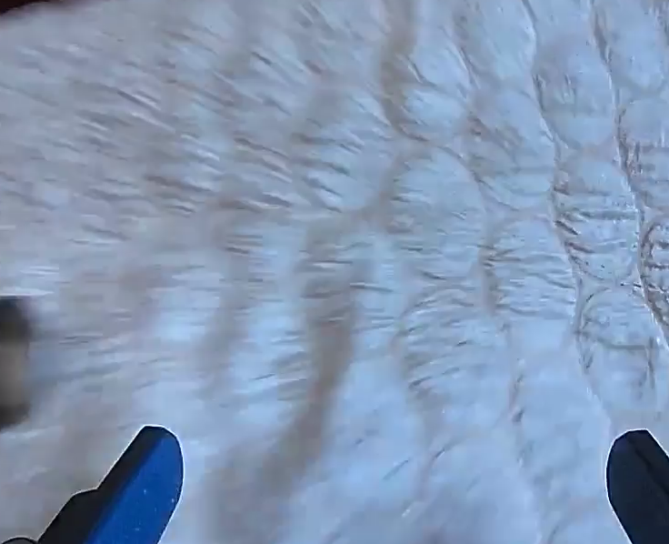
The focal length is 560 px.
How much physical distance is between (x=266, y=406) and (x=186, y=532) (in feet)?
0.144

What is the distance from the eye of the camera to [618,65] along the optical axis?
19.3 cm

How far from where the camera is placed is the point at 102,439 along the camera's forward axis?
0.154 m

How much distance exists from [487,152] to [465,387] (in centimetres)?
8.3

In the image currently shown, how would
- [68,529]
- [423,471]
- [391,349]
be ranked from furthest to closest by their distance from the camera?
[391,349] > [423,471] > [68,529]

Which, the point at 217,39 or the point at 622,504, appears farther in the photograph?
the point at 217,39

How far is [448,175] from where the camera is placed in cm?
18.9

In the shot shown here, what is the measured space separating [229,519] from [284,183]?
111mm

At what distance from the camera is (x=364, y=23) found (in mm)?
199

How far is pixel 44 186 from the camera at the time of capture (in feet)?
0.644

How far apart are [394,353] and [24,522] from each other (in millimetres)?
126

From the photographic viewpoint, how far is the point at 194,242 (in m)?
0.189

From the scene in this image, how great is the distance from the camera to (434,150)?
0.191m

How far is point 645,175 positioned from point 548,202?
42mm

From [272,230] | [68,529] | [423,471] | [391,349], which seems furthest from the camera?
[272,230]

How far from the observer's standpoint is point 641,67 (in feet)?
0.633

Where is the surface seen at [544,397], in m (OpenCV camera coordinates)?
(0.063, 0.038, 0.158)

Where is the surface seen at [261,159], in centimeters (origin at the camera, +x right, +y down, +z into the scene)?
(-2.6, -3.9, 19.4)

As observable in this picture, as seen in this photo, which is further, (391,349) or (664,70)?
(664,70)

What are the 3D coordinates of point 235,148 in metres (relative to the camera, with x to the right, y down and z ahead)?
(-0.035, -0.044, 0.195)

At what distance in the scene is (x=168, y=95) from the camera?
0.197m

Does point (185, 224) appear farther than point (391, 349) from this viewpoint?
Yes

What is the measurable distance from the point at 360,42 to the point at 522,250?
0.097m
